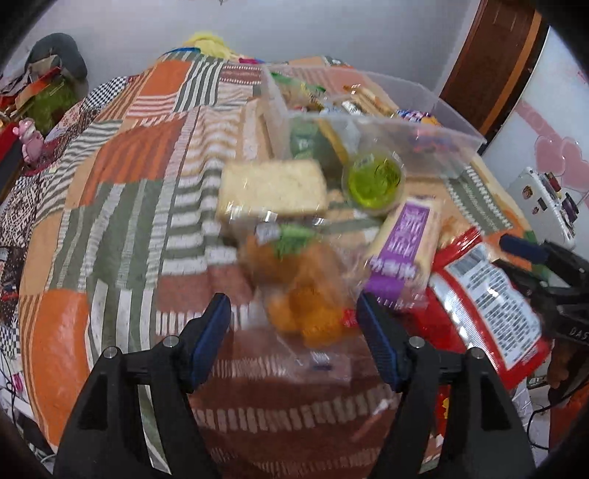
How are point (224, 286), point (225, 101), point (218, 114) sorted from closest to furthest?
point (224, 286), point (218, 114), point (225, 101)

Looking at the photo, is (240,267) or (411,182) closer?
(240,267)

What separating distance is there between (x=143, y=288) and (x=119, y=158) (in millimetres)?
190

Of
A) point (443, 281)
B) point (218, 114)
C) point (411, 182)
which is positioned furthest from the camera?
point (218, 114)

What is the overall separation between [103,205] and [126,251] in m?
0.071

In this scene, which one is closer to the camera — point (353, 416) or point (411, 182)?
point (353, 416)

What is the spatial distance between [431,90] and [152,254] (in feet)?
8.356

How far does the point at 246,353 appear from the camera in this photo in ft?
0.392

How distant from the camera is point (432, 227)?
0.141 meters

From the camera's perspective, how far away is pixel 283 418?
3.92 inches

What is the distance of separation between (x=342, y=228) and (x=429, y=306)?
0.291 ft

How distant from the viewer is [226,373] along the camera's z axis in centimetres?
11.8

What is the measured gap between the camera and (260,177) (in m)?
0.155

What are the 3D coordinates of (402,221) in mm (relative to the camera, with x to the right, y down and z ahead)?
(75, -12, 147)

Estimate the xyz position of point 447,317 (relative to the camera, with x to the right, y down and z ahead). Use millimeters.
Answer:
(89, 47, 105)

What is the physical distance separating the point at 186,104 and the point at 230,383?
52.6 centimetres

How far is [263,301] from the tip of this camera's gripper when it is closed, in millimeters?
21

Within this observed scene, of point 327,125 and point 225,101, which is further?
point 225,101

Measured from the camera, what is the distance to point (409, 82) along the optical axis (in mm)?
255

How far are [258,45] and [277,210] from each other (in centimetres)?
155.7

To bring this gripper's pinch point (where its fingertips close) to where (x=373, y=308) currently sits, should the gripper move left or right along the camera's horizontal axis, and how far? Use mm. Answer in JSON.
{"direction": "right", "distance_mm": 36}

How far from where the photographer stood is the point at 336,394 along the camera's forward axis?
10.3 cm

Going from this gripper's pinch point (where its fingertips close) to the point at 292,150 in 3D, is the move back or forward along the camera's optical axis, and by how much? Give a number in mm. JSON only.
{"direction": "forward", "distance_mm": 38}

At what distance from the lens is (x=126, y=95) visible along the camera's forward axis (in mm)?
373

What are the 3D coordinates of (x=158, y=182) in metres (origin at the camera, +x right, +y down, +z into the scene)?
(-0.147, -0.059, 0.206)

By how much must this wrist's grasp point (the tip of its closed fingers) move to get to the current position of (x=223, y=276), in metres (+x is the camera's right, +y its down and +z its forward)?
(-0.048, -0.009, 0.016)

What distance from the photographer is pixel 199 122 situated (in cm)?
27.0
